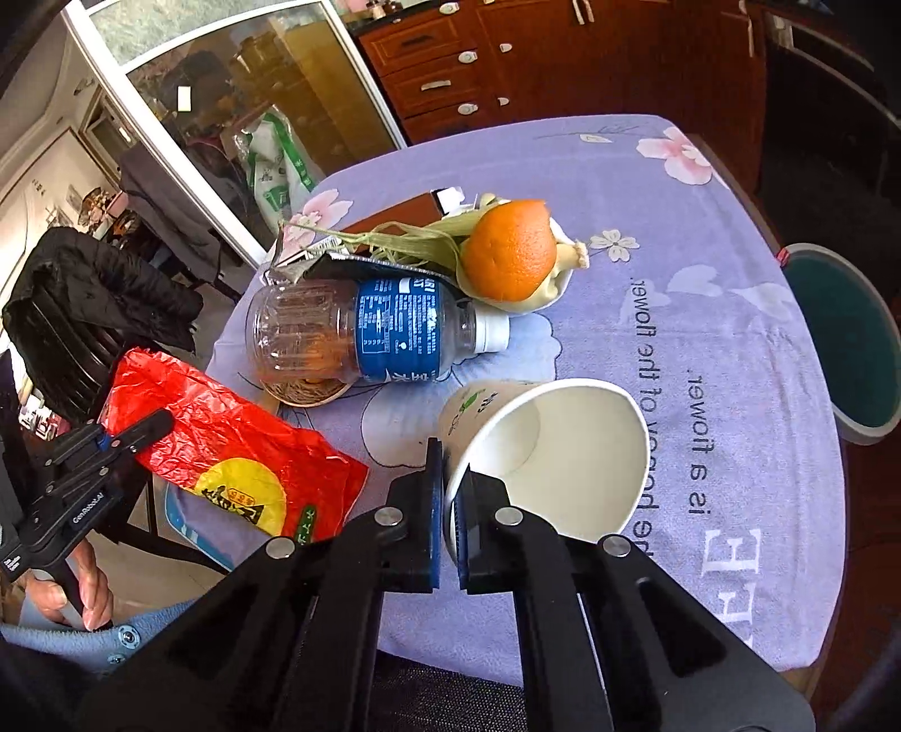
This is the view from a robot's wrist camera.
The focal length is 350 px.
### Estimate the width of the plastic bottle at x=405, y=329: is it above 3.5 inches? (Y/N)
N

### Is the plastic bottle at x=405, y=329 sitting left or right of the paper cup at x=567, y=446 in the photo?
left

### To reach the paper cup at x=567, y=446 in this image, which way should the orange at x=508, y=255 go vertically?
down

